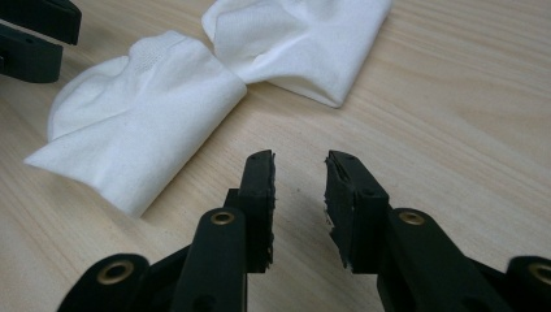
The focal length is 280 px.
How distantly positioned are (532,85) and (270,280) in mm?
158

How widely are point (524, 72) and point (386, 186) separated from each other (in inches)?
3.96

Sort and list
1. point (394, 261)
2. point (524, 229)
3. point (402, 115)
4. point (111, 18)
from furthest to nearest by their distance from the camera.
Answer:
point (111, 18)
point (402, 115)
point (524, 229)
point (394, 261)

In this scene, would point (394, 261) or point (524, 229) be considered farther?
point (524, 229)

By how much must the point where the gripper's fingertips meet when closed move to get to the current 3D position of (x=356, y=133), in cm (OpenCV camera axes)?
(3.1, -1.7, 2.5)

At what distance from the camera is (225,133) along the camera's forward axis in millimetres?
144

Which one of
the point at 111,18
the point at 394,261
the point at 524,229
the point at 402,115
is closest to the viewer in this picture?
the point at 394,261

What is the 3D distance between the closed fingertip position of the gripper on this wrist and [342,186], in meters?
0.035

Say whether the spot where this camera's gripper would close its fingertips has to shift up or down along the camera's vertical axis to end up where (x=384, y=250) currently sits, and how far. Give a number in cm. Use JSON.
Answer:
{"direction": "down", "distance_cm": 1.7}

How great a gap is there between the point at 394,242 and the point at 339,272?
5.3cm

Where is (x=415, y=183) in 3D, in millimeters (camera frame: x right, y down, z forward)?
(61, 12, 123)

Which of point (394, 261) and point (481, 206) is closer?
point (394, 261)

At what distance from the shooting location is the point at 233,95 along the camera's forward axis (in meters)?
0.139

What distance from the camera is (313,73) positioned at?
0.444 ft

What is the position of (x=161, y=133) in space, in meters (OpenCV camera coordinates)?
(-0.050, -0.010, 0.125)

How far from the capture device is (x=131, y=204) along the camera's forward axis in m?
0.116

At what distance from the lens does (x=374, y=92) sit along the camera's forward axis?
0.147 meters

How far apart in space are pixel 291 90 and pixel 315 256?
84 millimetres

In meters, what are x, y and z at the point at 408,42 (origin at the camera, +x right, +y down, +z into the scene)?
(0.077, -0.065, 0.162)

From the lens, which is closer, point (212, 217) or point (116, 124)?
point (212, 217)

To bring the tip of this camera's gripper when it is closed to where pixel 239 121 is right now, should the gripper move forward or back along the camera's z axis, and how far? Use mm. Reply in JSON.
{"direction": "forward", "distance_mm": 35}

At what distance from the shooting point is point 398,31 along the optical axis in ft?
0.547

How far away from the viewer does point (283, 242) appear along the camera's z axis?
0.117 m

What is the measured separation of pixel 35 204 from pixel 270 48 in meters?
0.140

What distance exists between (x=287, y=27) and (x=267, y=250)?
0.402ft

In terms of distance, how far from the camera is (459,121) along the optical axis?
13.5 centimetres

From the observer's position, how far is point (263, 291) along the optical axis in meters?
0.109
